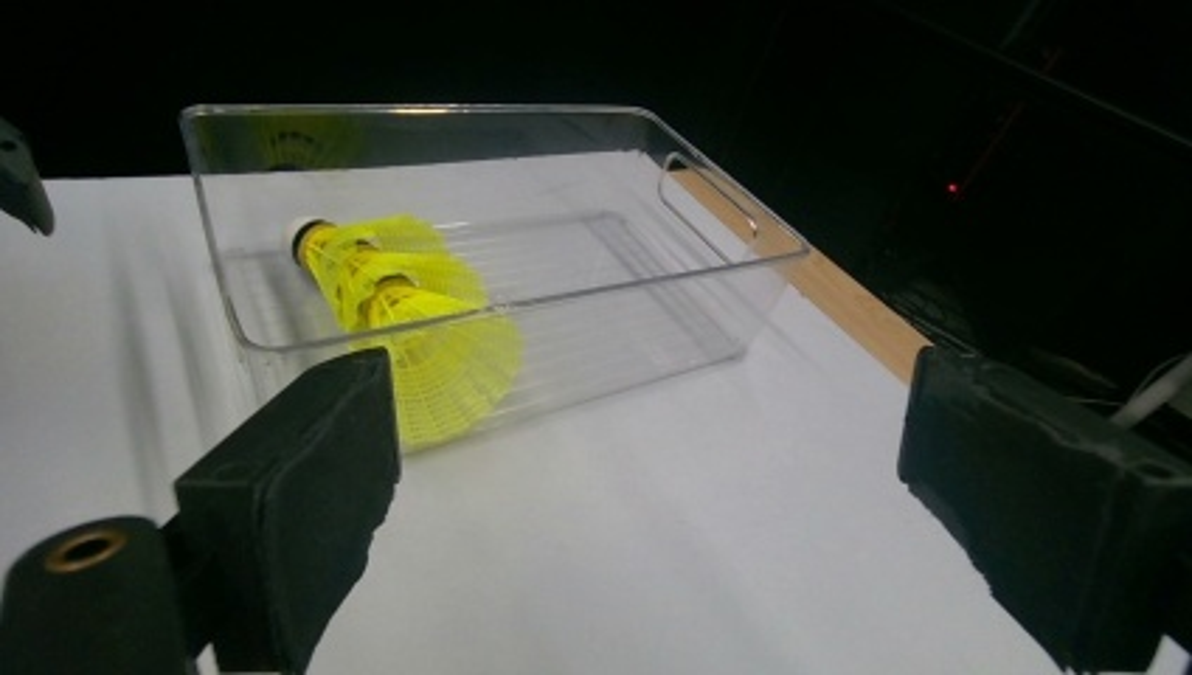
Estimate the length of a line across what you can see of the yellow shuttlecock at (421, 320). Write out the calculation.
Physical size: about 10.5 cm
Edges: (366, 222), (478, 420)
Size in the image = sqrt((478 - 366)^2 + (420 - 222)^2) = 227 px
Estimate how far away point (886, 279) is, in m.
1.73
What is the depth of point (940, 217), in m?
1.77
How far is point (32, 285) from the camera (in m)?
0.27
